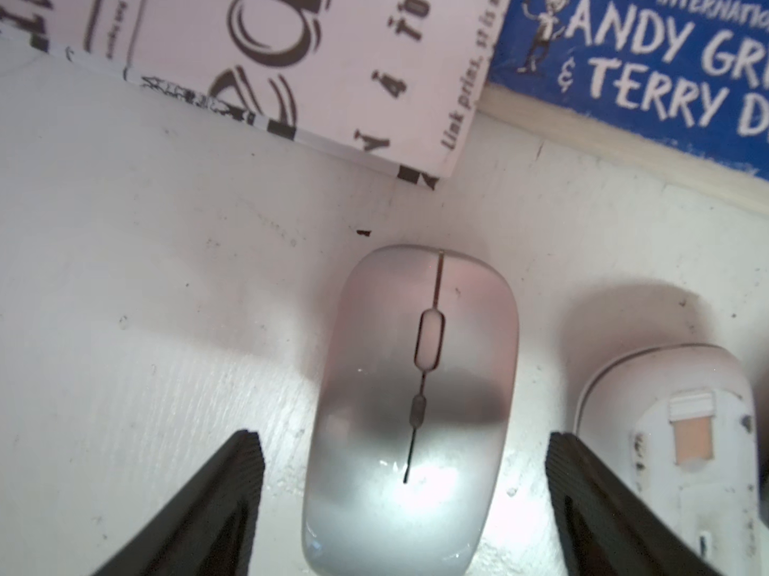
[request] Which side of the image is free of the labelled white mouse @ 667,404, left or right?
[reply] left
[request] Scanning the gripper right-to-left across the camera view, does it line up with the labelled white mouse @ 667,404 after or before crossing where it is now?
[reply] before
